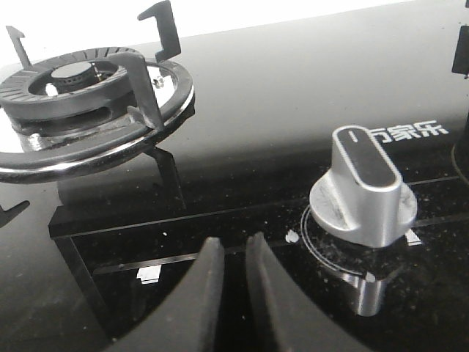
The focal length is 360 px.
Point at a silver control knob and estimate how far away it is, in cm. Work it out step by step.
Location: (362, 203)
Edges: (348, 240), (383, 150)
Size in pixels = sqrt((383 - 348)^2 + (240 - 150)^2) = 97 px
Actual size ≈ 3.8 cm
Depth = focal length * actual size / size in pixels = 360 * 3.8 / 97 = 14.1 cm
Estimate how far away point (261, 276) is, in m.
0.062
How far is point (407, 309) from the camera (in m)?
0.126
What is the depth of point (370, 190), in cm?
12.7
